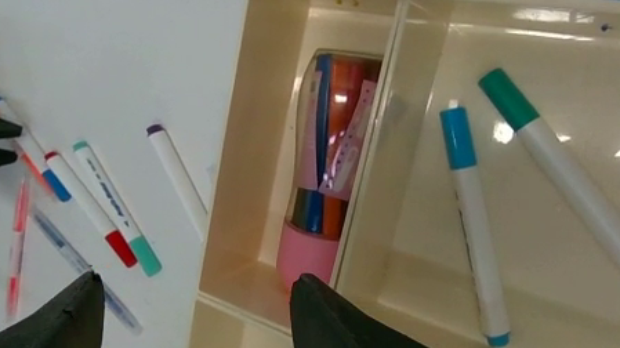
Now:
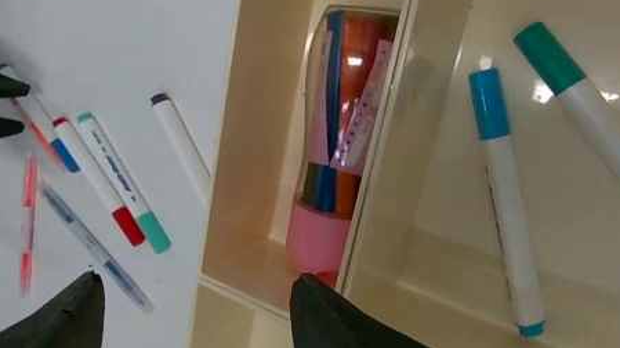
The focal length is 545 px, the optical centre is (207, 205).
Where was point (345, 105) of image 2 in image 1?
[332, 137]
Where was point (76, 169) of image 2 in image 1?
[68, 197]
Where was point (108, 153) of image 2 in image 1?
[102, 180]
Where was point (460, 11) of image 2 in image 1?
[432, 57]
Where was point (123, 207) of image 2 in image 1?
[116, 231]
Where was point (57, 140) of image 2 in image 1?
[49, 171]
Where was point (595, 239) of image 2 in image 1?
[552, 258]
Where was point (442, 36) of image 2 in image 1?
[417, 78]
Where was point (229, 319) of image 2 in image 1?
[221, 336]
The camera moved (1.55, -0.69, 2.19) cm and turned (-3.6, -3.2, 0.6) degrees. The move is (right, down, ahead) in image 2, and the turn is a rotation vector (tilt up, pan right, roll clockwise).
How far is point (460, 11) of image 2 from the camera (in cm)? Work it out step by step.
Match in image 1: (432, 57)
Lens distortion: small
Without the rotation = (432, 57) rotated by (3.6, 3.2, -0.6) degrees = (472, 13)
Parallax in x = 472 − 460 = 12 px
Pixels from centre = 472 − 207 = 265 px
Depth = (focal length × move right − pixels from centre × move ahead) / parallax = (545 × 1.55 − 265 × 2.19) / 12 = (844.75 − 580.35) / 12 = 264.4 / 12 = 22.0 cm
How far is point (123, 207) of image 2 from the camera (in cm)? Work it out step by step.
Match in image 1: (116, 231)
Lens distortion: small
Without the rotation = (116, 231) rotated by (3.6, 3.2, -0.6) degrees = (147, 197)
Parallax in x = 147 − 123 = 24 px
Pixels from centre = 147 − 207 = -60 px
Depth = (focal length × move right − pixels from centre × move ahead) / parallax = (545 × 1.55 − (-60) × 2.19) / 24 = (844.75 − (-131.4)) / 24 = 976.15 / 24 = 40.7 cm
